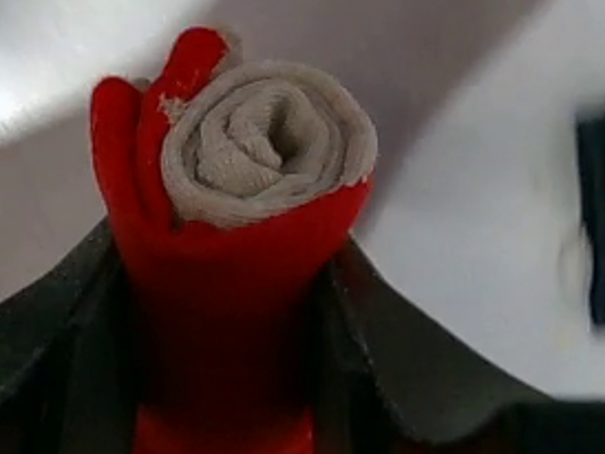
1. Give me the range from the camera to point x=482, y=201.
About 29.2 cm
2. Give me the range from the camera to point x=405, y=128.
About 27.6 cm
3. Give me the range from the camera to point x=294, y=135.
About 11.9 cm
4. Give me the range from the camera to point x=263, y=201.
About 11.3 cm
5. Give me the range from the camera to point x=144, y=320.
About 9.6 cm
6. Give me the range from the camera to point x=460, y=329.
About 30.7 cm
